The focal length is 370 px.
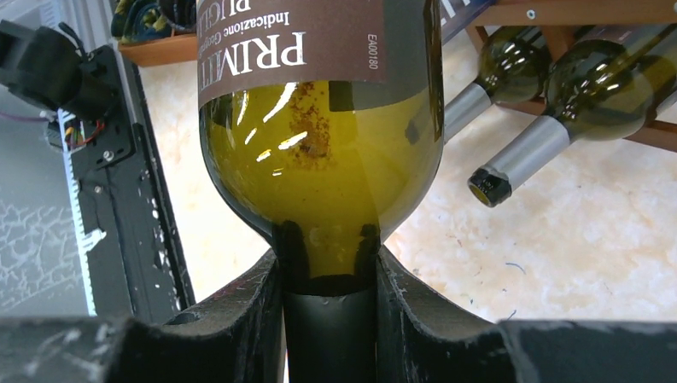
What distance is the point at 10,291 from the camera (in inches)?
20.28

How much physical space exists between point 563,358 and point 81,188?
2.068 ft

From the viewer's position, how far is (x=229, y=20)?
0.087 m

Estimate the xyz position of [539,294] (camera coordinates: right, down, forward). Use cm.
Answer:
(20.5, 10.5, 37.0)

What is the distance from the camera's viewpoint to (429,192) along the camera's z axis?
1.377ft

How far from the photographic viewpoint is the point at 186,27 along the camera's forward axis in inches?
18.74

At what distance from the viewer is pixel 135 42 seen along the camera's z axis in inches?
19.93

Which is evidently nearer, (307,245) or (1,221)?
(307,245)

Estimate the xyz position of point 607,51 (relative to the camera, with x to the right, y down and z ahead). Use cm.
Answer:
(17.6, -9.1, 23.7)

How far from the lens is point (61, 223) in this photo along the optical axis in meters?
0.523

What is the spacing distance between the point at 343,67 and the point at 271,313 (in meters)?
0.056

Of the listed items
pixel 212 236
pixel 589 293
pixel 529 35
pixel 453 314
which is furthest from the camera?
pixel 212 236

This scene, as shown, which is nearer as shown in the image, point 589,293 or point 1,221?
point 589,293

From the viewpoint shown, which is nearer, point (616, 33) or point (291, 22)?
point (291, 22)

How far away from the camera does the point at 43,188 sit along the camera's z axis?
1.790 feet

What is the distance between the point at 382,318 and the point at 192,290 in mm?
426

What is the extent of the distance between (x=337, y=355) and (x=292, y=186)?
50 mm

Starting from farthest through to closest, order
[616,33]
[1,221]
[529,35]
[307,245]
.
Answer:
[1,221]
[529,35]
[616,33]
[307,245]

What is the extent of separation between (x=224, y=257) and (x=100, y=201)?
0.210m

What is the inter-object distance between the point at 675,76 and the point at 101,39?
716mm

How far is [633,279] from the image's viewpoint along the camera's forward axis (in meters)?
0.354

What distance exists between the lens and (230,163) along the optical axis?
0.095 m

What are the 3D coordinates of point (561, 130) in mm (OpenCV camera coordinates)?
(151, -42, 247)
